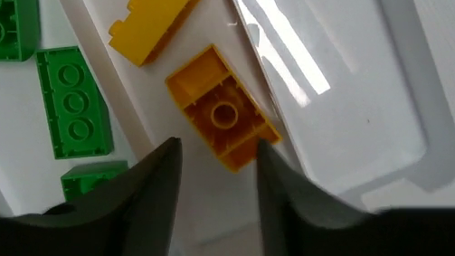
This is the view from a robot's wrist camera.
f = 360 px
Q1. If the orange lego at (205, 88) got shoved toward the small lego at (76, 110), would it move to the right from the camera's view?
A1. no

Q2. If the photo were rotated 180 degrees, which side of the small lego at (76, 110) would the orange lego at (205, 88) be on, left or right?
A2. left

